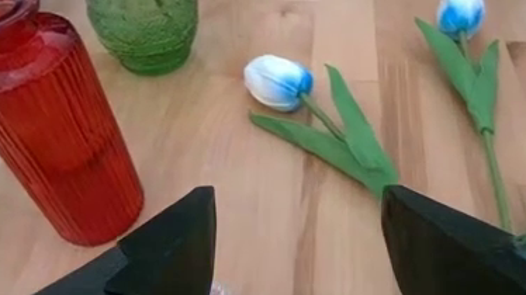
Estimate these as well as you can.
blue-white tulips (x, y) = x=277, y=83
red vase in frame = 1
